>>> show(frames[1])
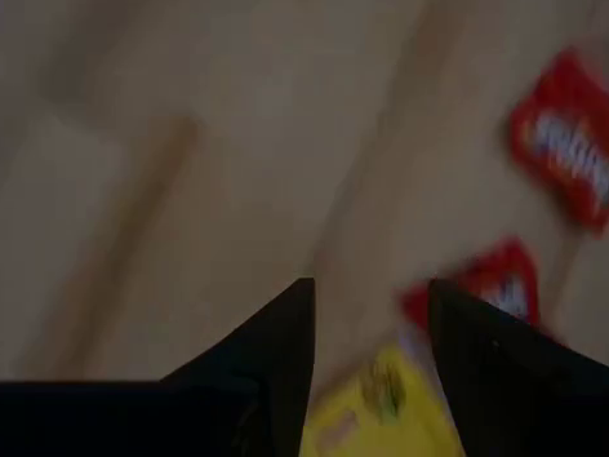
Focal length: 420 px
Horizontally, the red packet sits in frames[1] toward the right.
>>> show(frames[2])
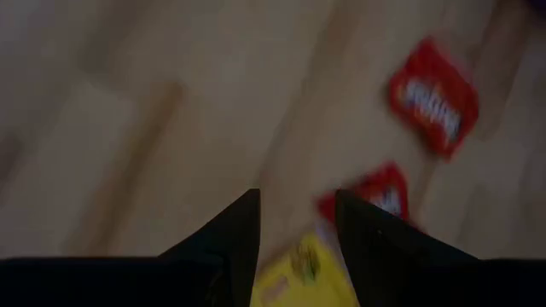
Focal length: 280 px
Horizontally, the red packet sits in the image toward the right.
